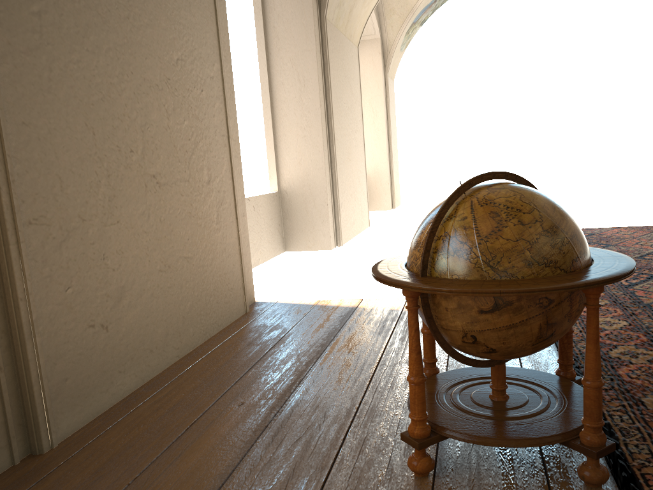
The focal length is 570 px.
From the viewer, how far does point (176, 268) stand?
4.85 meters

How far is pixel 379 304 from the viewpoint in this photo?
6197 mm

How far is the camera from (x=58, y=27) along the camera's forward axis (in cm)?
355

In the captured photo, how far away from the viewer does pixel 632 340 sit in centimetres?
438

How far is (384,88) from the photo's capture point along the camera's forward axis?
57.6 feet

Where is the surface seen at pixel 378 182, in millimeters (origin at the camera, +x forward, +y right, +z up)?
(17897, 1645, 2346)

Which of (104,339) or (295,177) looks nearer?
(104,339)

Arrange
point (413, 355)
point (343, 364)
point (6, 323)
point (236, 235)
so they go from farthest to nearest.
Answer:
point (236, 235) > point (343, 364) > point (6, 323) > point (413, 355)

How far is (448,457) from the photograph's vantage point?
293cm

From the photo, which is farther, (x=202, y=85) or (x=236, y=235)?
(x=236, y=235)

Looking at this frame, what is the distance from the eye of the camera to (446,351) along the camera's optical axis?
2.79 meters

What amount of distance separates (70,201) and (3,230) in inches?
21.9

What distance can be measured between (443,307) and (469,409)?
0.63 meters

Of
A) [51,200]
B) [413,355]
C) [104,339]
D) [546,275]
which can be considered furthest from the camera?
[104,339]

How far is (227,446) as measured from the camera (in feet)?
10.6

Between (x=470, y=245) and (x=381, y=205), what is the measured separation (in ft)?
51.1

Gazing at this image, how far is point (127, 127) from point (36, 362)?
185 cm

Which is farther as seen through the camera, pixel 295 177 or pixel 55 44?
pixel 295 177

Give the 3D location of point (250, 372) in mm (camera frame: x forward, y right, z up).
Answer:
(4382, -586, -903)

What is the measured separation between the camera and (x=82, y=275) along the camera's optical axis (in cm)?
369

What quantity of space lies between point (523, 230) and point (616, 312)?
3.19 metres

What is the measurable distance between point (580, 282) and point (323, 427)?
68.7 inches

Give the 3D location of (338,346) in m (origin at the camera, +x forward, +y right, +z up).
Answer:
(4.85, 0.11, -0.78)
